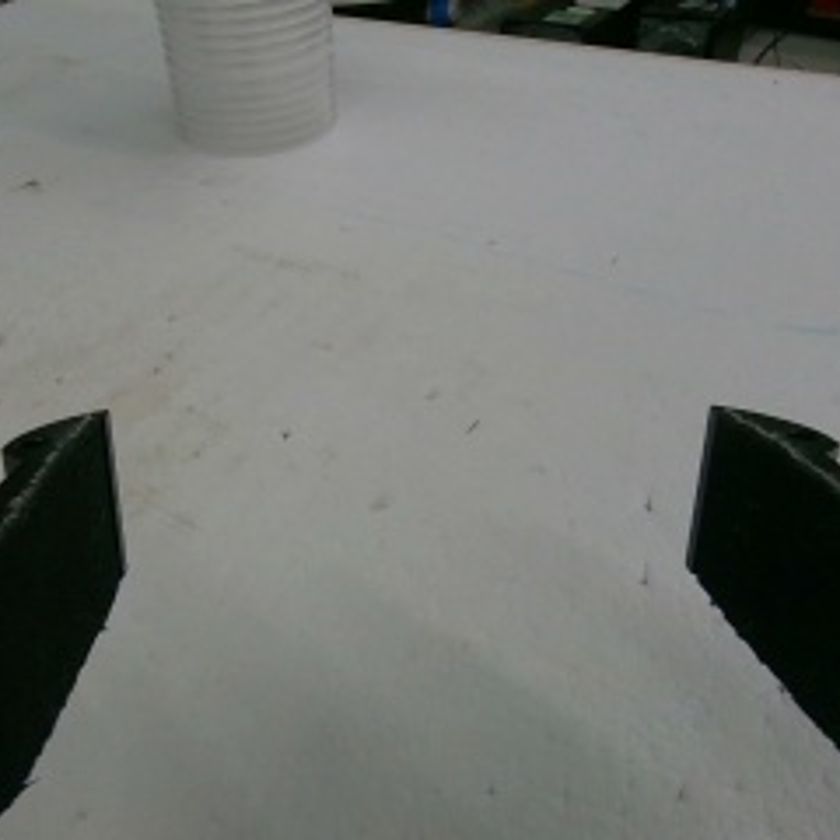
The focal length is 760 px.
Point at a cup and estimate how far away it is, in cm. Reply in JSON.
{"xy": [246, 43], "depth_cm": 28.4}
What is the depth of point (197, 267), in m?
0.245
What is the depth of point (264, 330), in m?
0.216
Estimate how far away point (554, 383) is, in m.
0.189
